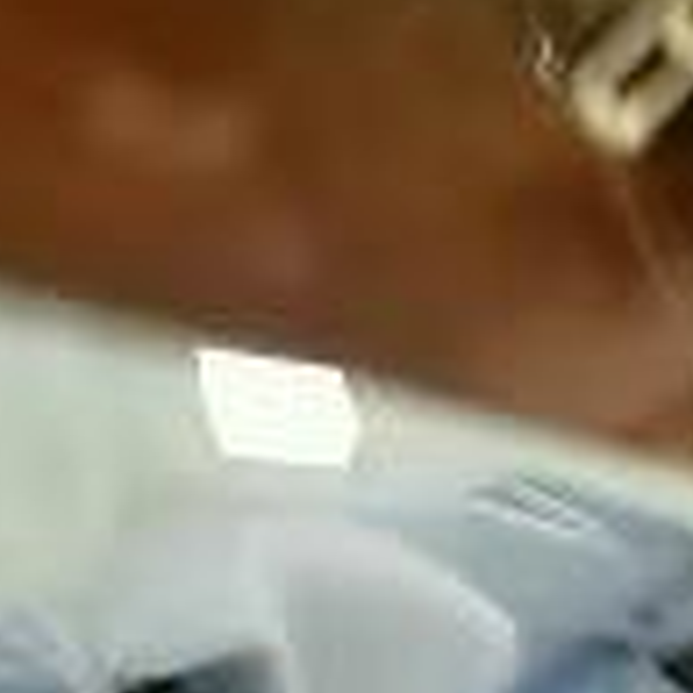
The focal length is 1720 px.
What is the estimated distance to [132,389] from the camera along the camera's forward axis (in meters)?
0.909

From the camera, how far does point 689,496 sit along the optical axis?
1713 millimetres

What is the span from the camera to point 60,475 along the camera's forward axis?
0.824 metres

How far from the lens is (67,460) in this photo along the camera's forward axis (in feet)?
2.733

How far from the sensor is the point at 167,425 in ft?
3.041

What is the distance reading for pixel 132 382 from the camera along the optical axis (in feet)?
2.992

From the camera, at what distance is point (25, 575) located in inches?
30.21

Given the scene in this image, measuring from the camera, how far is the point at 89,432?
0.859m

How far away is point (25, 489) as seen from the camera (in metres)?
0.794
